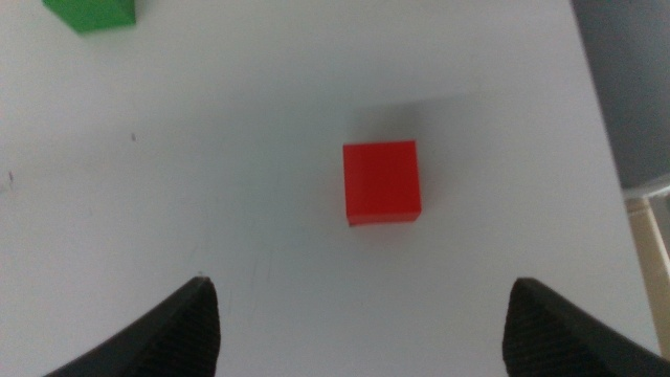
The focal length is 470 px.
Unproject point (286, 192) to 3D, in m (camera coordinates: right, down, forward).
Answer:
(-0.031, 0.001, 0.354)

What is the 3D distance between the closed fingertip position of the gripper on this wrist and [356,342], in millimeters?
223

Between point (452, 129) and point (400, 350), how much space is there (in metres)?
0.17

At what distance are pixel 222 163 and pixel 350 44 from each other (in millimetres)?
139

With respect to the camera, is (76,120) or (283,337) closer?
(283,337)

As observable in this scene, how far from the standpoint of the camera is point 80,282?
35.3cm

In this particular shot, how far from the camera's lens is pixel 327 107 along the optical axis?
0.37 m

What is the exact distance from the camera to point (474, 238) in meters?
0.34

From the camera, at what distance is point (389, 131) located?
359 millimetres

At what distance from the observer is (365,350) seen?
0.33 m

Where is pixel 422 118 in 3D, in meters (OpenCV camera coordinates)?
(0.072, -0.055, 0.359)

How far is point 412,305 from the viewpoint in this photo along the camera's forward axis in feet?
1.09

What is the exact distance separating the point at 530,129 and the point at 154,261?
29.6cm

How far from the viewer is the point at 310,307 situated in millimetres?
337

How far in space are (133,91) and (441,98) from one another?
245 mm

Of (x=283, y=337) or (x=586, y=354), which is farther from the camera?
(x=283, y=337)

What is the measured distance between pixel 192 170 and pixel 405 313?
19.2cm

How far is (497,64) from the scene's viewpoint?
367 mm

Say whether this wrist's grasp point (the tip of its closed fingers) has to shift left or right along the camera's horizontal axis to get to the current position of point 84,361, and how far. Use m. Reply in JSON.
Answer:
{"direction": "left", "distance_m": 0.048}

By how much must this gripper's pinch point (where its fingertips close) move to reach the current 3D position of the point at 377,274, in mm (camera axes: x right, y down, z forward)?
(28, 28, 219)

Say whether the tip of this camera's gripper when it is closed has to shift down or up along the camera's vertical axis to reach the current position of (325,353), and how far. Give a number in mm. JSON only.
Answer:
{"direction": "down", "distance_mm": 81}

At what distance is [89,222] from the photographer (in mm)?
364

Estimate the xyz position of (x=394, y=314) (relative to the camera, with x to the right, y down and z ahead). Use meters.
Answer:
(0.046, 0.087, 0.332)

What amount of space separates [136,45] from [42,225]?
162 mm

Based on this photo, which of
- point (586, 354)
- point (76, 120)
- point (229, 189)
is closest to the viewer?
point (586, 354)

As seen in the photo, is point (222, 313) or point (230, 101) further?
point (230, 101)

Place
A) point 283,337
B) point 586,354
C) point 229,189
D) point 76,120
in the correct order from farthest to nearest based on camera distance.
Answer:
point 76,120, point 229,189, point 283,337, point 586,354
